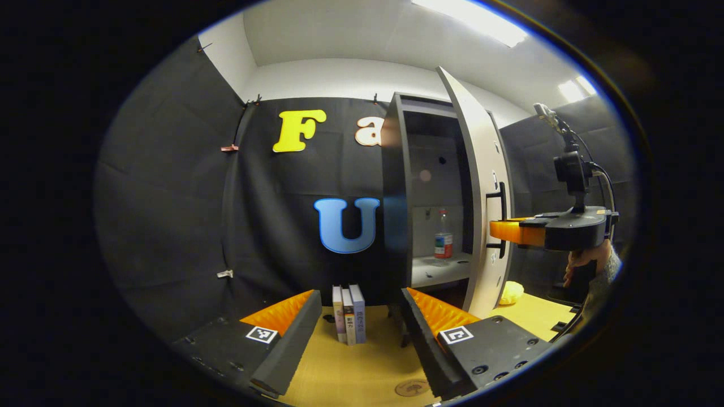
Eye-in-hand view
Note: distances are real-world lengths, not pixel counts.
(1) The spot at pixel 239,173 is how far from the spot at pixel 491,96? Use a full sentence.
Solution: The Euclidean distance from the spot at pixel 491,96 to the spot at pixel 239,173 measures 101.3 in.
(2) Which of the spot at pixel 457,212 and the spot at pixel 277,142 is at the front, depth-wise? Use a full sentence.
Solution: Of the spot at pixel 277,142 and the spot at pixel 457,212, the one nearer the lens is the spot at pixel 457,212.
(3) please estimate depth for the spot at pixel 491,96
Use a full sentence.
Solution: The z-distance from the camera to the spot at pixel 491,96 is 51.1 in.
